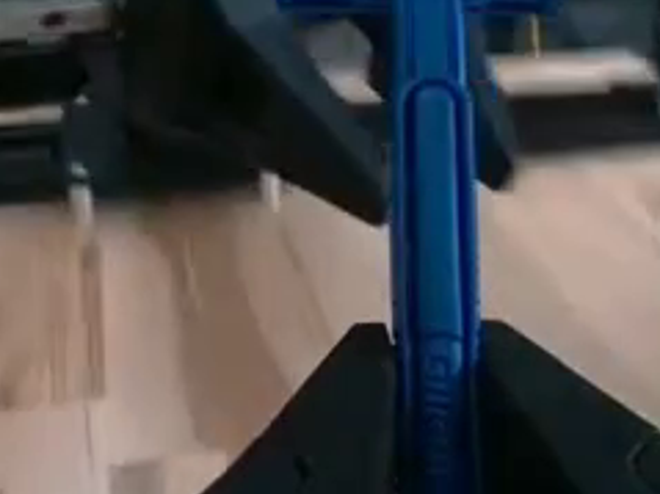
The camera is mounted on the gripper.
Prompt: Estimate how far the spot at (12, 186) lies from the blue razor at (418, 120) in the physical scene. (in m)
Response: Roughly 0.449 m in a straight line.

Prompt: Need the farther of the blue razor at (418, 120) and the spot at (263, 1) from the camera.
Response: The spot at (263, 1), it's more distant.

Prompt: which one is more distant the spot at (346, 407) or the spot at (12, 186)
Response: It's the spot at (12, 186).

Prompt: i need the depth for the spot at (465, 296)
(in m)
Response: About 0.097 m.

